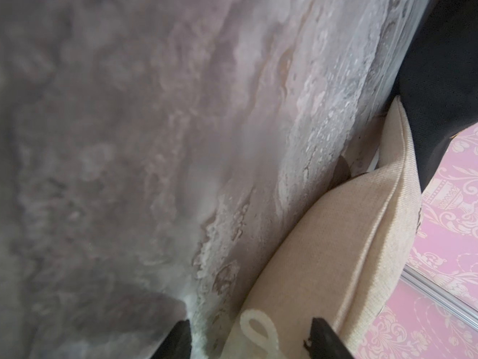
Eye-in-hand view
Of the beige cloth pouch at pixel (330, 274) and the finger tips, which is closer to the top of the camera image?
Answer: The beige cloth pouch at pixel (330, 274) is nearer the top of the camera image than the finger tips.
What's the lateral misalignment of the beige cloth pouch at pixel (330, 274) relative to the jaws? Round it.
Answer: I'd say 4 cm to the right.
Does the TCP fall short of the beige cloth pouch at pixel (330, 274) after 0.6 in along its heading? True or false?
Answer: true
